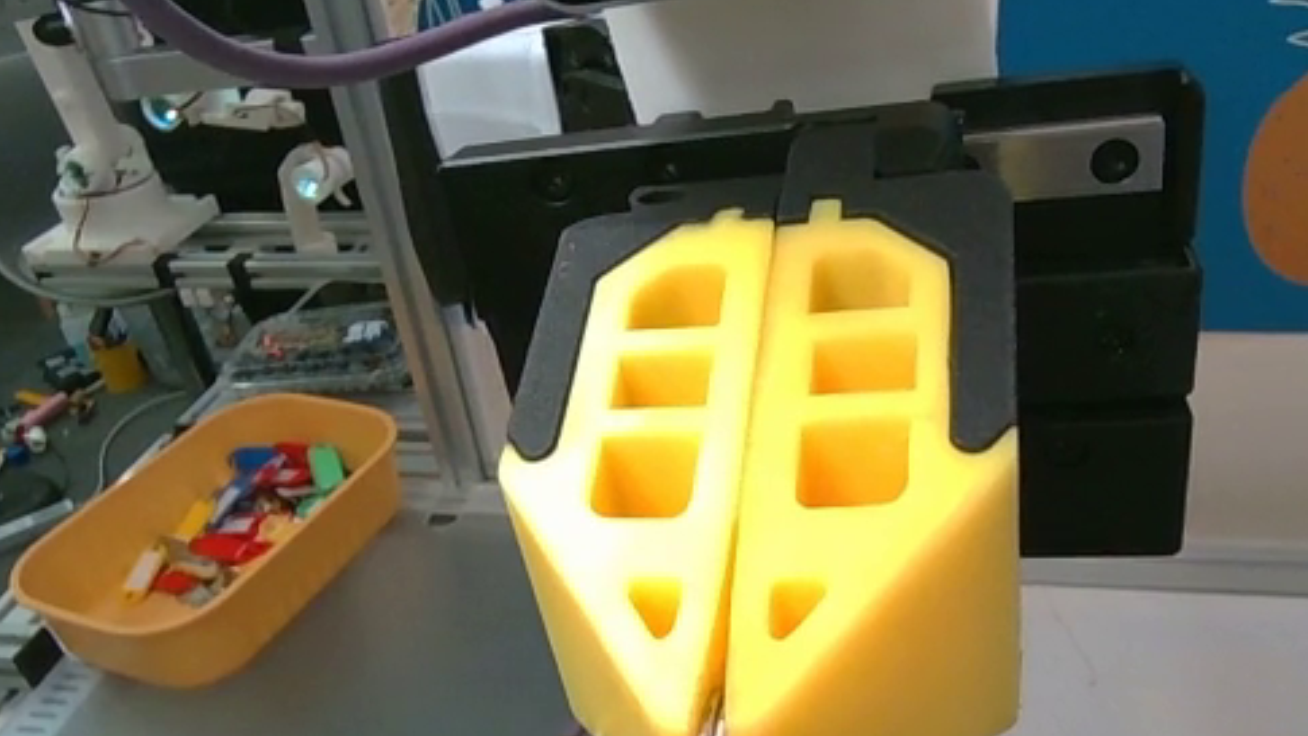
Query: Suppose the image is mirrored so that its top and bottom trade places. Is the orange tray at (165, 637) then on the right or left side?
Result: left
Query: Does the orange tray at (165, 637) appear somewhere other than left of the photo's centre?
Result: no
